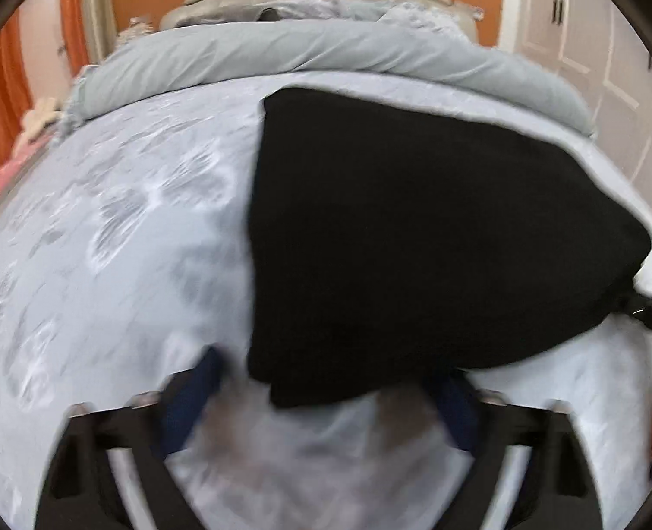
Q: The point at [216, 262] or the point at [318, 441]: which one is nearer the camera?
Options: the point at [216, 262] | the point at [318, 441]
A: the point at [318, 441]
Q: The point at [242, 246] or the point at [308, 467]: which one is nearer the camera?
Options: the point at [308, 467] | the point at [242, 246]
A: the point at [308, 467]
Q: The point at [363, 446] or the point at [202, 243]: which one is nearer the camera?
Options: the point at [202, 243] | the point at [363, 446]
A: the point at [363, 446]
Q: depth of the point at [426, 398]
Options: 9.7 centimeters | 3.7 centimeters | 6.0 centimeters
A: 9.7 centimeters
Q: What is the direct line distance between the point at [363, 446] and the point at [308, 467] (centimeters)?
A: 2.3 centimeters.
